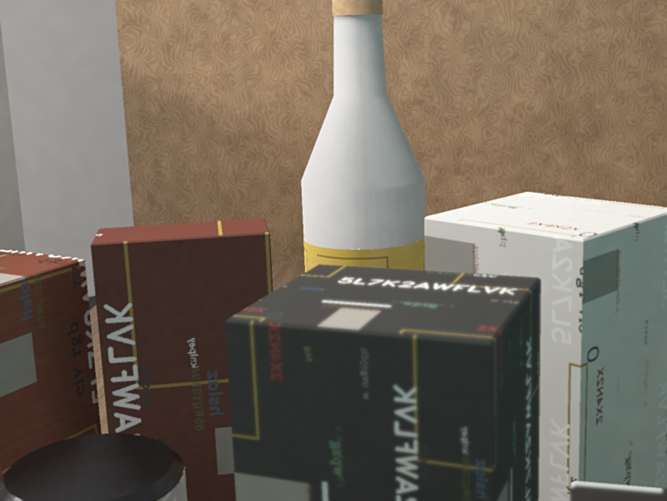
I want to know how far the point at 506,365 is from the camera. Round it.
Roughly 26 centimetres.
whats closer to the camera the point at 385,374 or the point at 209,464
The point at 385,374.
how far is it the point at 506,365 to the point at 370,291
Round it.
Roughly 5 centimetres.
What is the true 3D distance from the point at 205,11 to the point at 12,358? Round it.
Roughly 75 centimetres.
